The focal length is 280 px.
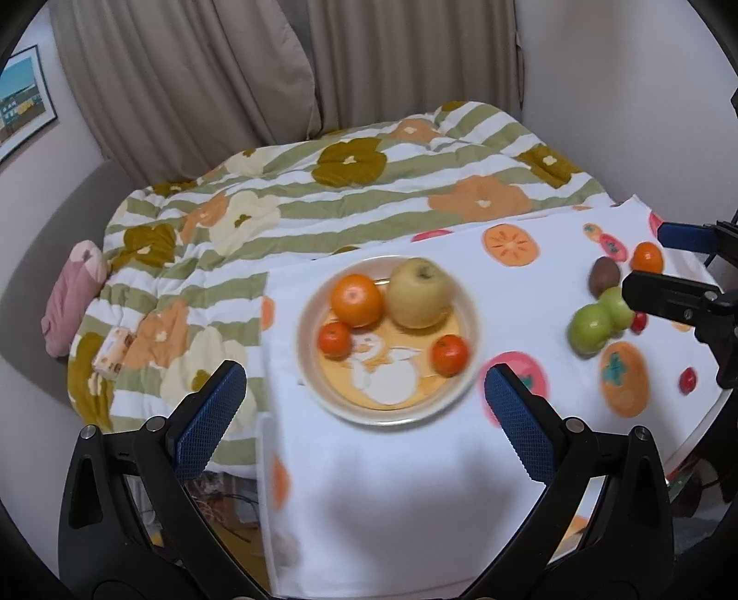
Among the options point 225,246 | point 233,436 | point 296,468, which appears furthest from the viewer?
point 225,246

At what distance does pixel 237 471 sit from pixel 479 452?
0.562m

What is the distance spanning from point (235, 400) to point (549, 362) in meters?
0.297

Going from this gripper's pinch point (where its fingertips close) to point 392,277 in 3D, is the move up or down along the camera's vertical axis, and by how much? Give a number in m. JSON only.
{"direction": "up", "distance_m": 0.041}

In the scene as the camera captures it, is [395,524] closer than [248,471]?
Yes

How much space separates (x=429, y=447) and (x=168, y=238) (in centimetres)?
101.1

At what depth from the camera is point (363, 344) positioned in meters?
0.303

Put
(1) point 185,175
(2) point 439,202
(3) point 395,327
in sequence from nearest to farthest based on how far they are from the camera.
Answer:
1. (3) point 395,327
2. (2) point 439,202
3. (1) point 185,175

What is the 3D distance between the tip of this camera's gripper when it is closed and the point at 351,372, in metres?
0.165

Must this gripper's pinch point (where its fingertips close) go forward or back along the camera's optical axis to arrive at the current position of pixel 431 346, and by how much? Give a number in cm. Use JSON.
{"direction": "forward", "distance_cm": 13.3}

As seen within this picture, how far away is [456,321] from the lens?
11.77 inches

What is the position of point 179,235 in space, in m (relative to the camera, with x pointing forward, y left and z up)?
(0.850, 0.669, 0.170)

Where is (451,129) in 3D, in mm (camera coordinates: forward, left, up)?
(1006, -351, 627)

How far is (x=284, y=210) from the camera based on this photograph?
2.589ft

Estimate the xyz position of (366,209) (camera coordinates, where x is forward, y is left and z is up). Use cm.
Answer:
(76.7, 0.0, 20.4)

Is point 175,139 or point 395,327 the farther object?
point 175,139

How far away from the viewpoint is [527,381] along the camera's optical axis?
0.246 metres

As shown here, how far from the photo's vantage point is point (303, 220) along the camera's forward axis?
771 millimetres

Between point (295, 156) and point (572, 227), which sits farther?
point (295, 156)

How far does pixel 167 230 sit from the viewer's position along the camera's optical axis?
839 mm

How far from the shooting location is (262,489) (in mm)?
188

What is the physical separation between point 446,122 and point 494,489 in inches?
48.05

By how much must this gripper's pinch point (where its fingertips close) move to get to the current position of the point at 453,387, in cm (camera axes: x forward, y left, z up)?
(10.4, -7.8, -5.9)

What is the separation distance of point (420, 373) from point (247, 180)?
101.7cm

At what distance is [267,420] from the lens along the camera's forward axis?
0.245m

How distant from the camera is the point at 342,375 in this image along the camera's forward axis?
28.3 cm

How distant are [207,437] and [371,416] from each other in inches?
7.16
